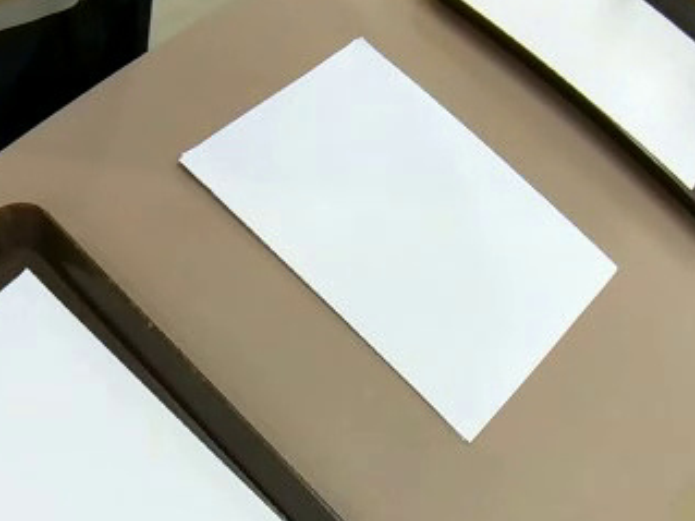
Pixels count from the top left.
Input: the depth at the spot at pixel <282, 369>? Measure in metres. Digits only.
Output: 0.525
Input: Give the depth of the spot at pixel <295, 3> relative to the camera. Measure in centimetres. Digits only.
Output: 69.7
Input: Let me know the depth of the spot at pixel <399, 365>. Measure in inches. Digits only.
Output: 21.6
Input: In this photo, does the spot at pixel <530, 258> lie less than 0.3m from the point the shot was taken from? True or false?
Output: False.
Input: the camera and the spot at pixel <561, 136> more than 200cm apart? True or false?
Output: False.
